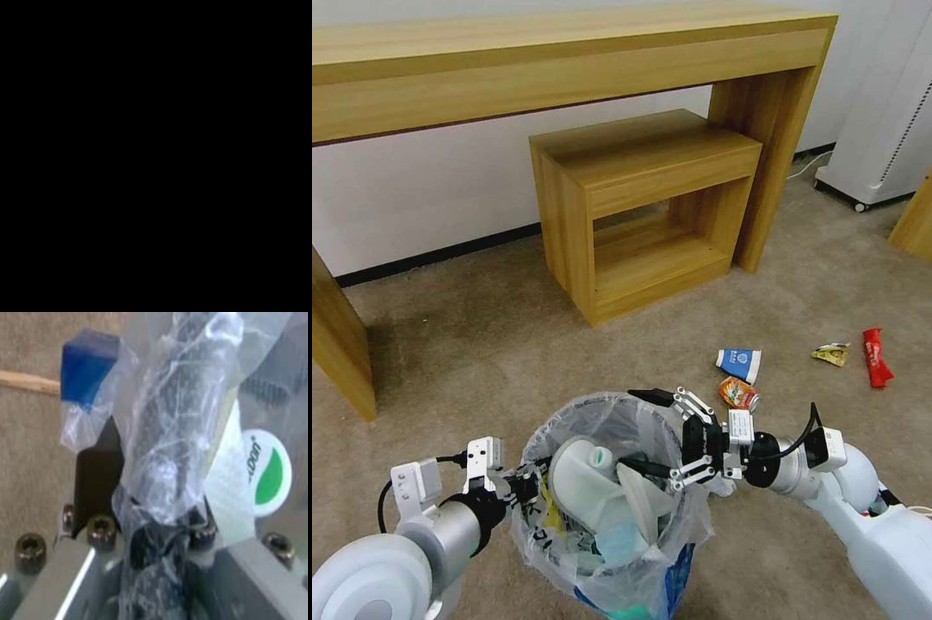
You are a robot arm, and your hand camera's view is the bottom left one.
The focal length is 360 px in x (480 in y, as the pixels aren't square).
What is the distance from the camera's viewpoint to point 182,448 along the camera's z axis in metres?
0.106

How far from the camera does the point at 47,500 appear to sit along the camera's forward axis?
458 millimetres

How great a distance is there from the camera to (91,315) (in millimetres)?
570

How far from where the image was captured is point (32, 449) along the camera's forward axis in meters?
0.462

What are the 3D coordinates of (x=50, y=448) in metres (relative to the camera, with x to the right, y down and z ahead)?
(-0.141, -0.018, 0.476)

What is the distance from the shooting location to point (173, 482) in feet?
0.347

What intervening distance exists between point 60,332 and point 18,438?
15.1 centimetres

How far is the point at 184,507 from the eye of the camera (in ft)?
0.347

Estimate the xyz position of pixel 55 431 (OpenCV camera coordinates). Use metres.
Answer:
(-0.136, -0.036, 0.485)

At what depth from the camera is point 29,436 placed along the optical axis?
1.520 feet

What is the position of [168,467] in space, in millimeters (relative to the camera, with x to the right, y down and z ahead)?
(4, 0, 106)

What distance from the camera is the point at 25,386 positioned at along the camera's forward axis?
47.0 cm

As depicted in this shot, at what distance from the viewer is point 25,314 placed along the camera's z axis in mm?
502
